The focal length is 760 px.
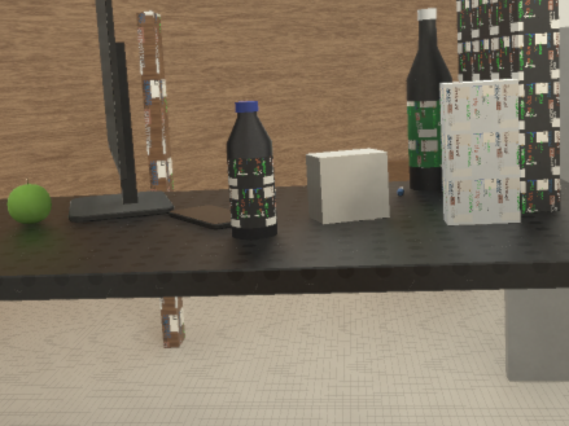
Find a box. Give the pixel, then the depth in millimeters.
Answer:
(480, 152), 976 millimeters

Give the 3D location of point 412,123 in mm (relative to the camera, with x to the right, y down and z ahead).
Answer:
(215, -151, 1281)

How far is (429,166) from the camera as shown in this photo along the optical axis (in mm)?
1277

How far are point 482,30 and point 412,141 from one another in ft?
0.791

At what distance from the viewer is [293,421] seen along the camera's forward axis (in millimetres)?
2293

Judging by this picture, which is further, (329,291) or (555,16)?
(555,16)

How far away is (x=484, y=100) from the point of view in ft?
3.162

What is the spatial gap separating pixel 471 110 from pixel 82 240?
0.545 metres

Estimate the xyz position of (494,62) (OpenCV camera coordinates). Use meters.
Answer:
(0.296, -0.213, 1.082)

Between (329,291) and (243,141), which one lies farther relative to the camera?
(243,141)

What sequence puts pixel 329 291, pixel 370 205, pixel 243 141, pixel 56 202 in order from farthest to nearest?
pixel 56 202 → pixel 370 205 → pixel 243 141 → pixel 329 291

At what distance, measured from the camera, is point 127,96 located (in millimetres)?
1238

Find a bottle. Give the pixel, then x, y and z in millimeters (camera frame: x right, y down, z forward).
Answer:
[250,176], at (-43, -46, 962)

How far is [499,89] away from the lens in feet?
3.150

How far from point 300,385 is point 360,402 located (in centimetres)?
23.9

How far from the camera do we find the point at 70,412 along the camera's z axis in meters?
2.418

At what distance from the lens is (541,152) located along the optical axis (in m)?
1.036

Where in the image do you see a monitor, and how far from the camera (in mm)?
(130, 201), 1267 mm

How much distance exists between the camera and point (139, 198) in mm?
1318

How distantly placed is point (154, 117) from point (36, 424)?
115.1 centimetres
